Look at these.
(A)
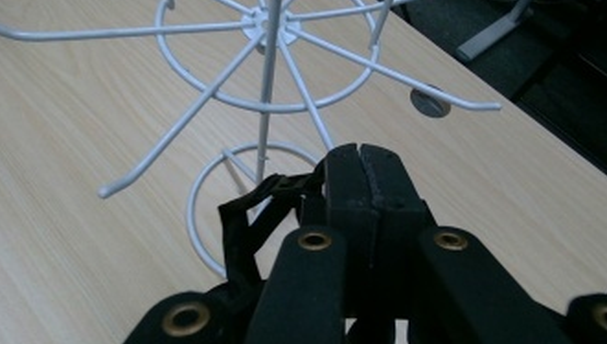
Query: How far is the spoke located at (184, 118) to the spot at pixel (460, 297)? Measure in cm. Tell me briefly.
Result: It's about 11.5 cm.
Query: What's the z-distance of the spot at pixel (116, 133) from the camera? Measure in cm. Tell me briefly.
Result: The spot at pixel (116, 133) sits about 37.3 cm away.
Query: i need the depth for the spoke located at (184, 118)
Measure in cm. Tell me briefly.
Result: It's 14.5 cm away.
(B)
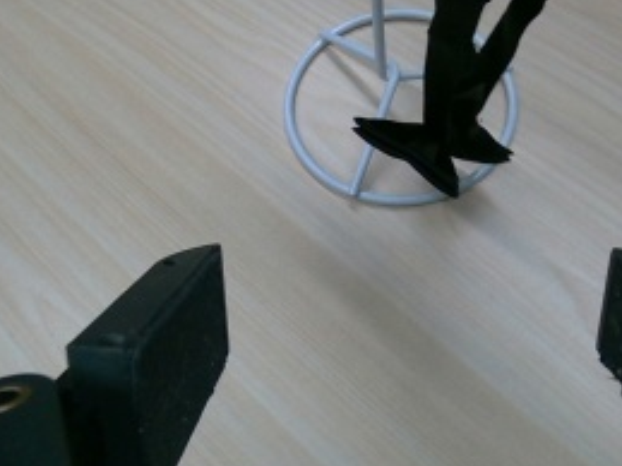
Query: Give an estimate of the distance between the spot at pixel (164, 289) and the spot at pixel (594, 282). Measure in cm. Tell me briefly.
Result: Around 24.0 cm, point to point.
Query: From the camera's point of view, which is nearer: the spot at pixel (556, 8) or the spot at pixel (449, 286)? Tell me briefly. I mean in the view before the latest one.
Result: The spot at pixel (449, 286) is in front.
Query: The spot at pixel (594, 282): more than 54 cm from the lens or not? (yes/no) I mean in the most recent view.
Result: no
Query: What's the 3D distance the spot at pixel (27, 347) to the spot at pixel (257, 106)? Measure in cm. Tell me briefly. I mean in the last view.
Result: 18.3 cm
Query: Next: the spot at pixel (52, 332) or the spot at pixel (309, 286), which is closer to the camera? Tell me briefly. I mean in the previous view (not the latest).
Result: Looks like the spot at pixel (309, 286).
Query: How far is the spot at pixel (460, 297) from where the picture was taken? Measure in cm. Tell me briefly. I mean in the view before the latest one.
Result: The spot at pixel (460, 297) sits about 5.8 cm away.
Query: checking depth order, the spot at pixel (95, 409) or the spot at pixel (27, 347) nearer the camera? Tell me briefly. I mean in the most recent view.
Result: The spot at pixel (95, 409) is nearer the lens.
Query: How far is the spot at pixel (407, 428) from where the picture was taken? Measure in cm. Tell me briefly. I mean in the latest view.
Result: The camera is 24.1 cm from the spot at pixel (407, 428).
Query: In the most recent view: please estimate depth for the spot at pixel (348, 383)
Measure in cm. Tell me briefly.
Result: Roughly 25.4 cm from the viewpoint.
